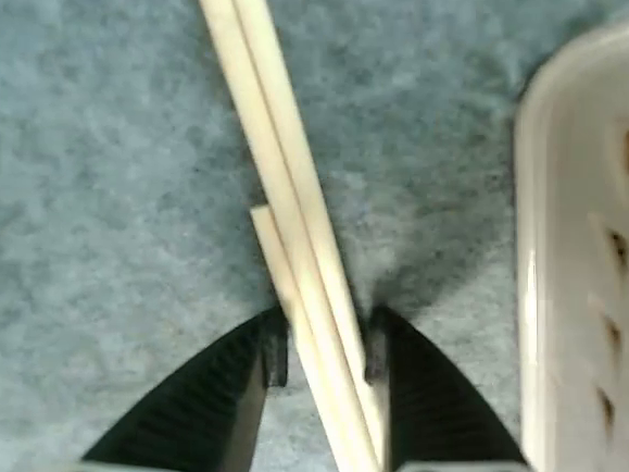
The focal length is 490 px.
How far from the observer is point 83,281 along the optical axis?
0.368 ft

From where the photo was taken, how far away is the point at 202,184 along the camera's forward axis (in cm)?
10.1

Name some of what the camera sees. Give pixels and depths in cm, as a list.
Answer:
- basket wall [581, 243]: 8.9 cm

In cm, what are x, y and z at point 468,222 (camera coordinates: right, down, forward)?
(3.2, -0.3, 10.2)

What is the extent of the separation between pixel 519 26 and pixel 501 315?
0.06 metres

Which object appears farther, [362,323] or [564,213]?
[362,323]

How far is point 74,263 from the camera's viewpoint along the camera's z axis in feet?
0.36

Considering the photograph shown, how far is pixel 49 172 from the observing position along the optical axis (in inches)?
3.99

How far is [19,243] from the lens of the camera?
0.11 meters

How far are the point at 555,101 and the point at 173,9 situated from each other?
0.07m

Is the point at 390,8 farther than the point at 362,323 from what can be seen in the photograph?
No

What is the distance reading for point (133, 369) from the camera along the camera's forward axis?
0.12 m

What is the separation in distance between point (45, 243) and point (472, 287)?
0.09 meters

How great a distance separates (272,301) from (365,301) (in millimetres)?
21

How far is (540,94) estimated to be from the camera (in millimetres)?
90

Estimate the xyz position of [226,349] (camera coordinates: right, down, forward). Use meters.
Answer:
(-0.018, 0.024, 0.102)

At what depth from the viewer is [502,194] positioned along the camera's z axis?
99 mm
